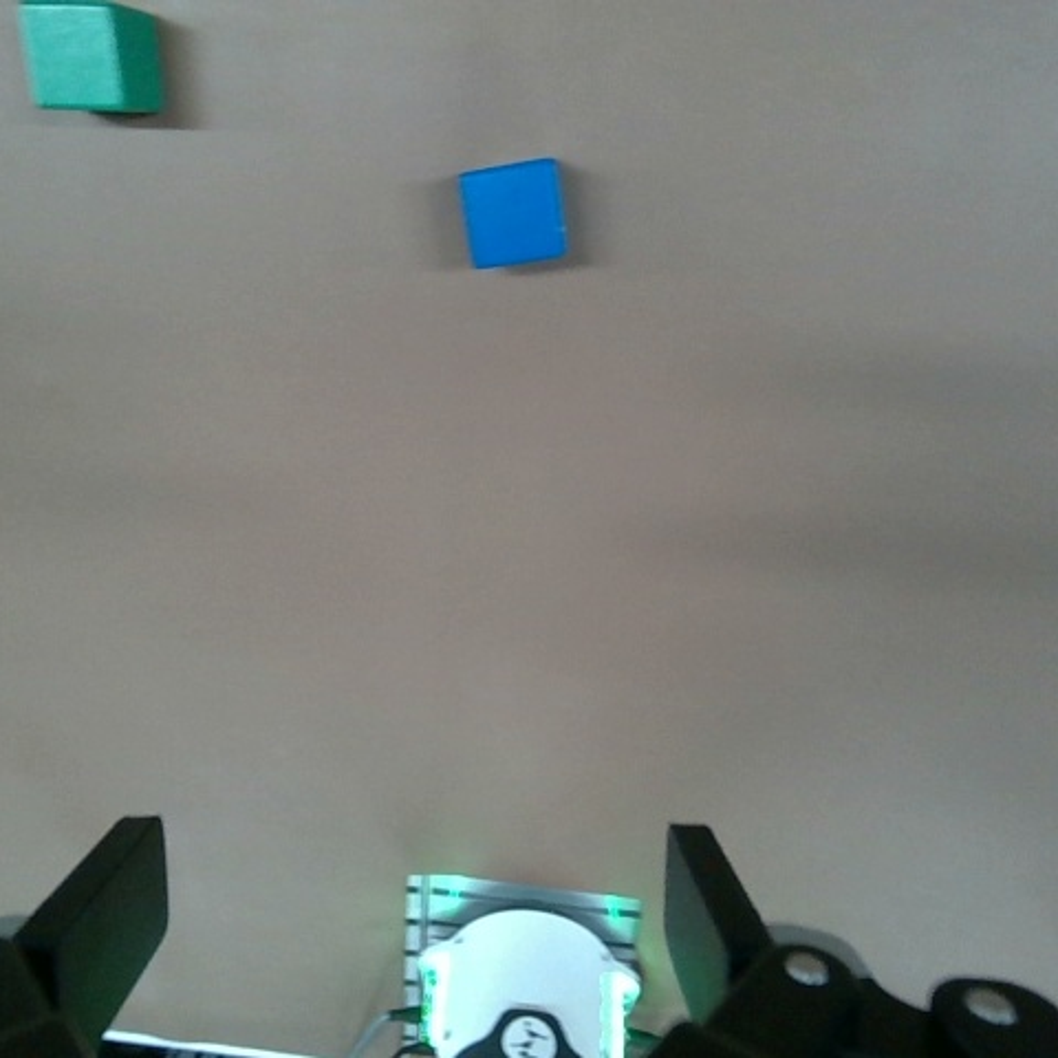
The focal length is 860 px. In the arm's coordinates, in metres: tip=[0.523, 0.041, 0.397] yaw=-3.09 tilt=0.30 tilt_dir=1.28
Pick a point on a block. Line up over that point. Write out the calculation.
Block: pixel (91, 49)
Spot straight below the gripper: (523, 377)
Offset right in the picture ≈ -0.219 m
Offset up in the picture ≈ 0.180 m
Picture right, in the arm's axes = (cos(yaw), sin(yaw)) = (cos(-3.09), sin(-3.09)) = (-0.999, -0.052)
Picture up, in the arm's axes = (-sin(yaw), cos(yaw)) = (0.052, -0.999)
Move = offset right · picture right + offset up · picture up = -0.219 · (-0.999, -0.052) + 0.180 · (0.052, -0.999) = (0.228, -0.168) m
Target = tip + move = (0.523, 0.041) + (0.228, -0.168) = (0.751, -0.127) m
Distance to move = √(0.228² + (-0.168)²) = 0.283 m
Lined up already (within 0.02 m)? 0.283 ≥ 0.02, so no
